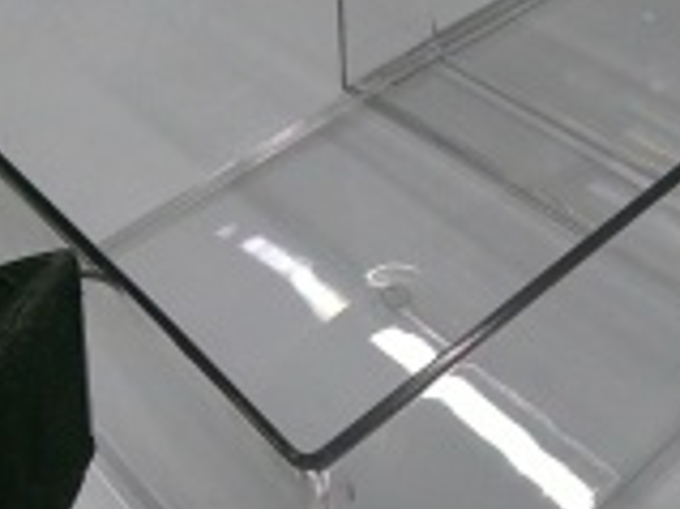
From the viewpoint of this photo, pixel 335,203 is 26.1cm away.
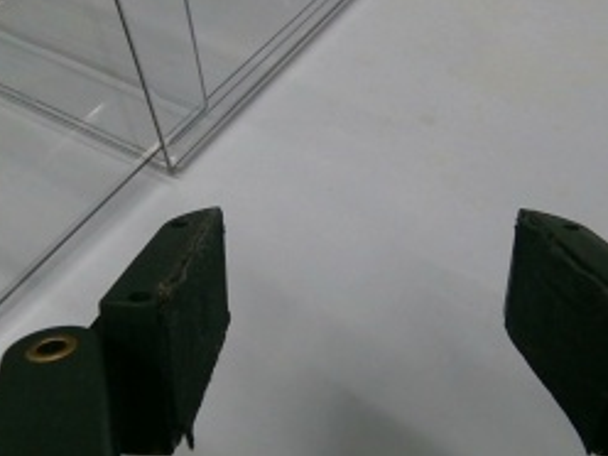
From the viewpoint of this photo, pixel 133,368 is 7.2cm away.
